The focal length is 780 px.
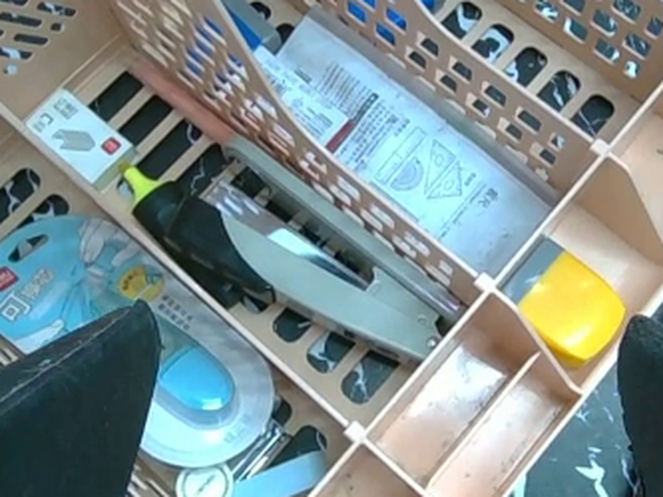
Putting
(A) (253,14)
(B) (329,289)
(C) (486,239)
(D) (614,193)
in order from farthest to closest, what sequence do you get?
(A) (253,14)
(C) (486,239)
(B) (329,289)
(D) (614,193)

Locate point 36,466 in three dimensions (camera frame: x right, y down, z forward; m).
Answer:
(-0.038, 0.028, 0.105)

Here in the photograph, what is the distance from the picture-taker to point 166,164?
442 mm

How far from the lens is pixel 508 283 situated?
357mm

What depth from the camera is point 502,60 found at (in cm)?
43.9

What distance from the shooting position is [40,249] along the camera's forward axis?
0.413 m

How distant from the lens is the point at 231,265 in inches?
14.99

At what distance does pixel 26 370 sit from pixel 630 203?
0.981 feet

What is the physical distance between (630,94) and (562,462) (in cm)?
20.2

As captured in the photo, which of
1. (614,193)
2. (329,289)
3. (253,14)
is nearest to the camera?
(614,193)

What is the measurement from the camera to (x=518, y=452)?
14.60 inches

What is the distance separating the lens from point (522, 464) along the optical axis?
0.357 m

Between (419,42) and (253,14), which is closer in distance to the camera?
(419,42)

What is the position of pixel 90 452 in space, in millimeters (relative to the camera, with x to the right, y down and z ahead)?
(-36, 31, 122)

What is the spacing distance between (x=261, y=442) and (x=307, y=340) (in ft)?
0.187

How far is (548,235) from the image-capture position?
38.2cm

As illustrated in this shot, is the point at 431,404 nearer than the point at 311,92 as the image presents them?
Yes

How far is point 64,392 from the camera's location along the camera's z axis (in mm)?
112

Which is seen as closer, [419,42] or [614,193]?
[614,193]

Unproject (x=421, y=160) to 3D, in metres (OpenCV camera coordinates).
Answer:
(0.048, -0.047, 0.409)

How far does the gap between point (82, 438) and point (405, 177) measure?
12.06 inches

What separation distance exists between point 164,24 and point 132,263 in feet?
0.399

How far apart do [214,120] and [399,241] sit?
0.430ft
